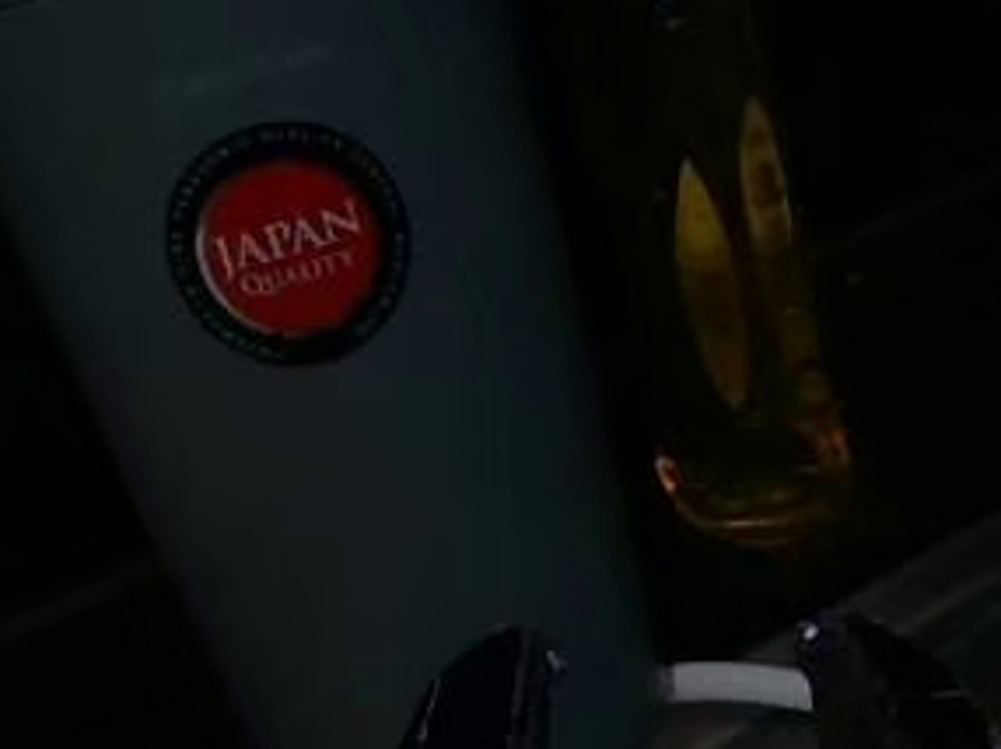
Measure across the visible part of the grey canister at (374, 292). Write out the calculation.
Real span ≈ 10.3 cm
Edge pixels: (82, 381), (558, 237)
Apparent span = √((558 - 82)² + (381 - 237)²) = 497 px
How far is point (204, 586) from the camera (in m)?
0.31
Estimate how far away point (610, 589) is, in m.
0.34
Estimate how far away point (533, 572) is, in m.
0.32
